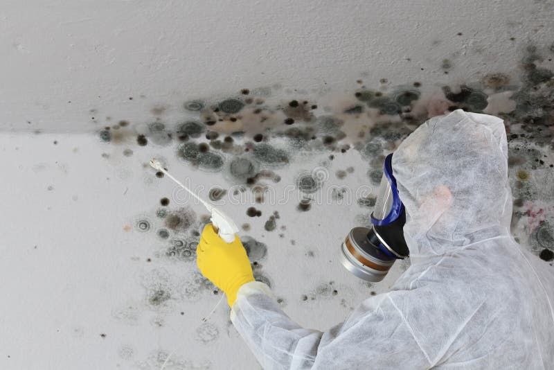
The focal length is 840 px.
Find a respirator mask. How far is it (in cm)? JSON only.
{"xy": [381, 234], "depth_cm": 171.3}
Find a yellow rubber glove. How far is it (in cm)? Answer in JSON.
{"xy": [223, 262], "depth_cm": 169.7}
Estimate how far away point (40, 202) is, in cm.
208.2
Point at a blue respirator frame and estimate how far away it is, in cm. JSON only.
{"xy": [395, 193], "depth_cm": 165.7}
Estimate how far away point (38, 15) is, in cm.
167.2
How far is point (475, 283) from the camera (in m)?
1.43
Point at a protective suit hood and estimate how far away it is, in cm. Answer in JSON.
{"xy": [453, 183], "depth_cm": 152.0}
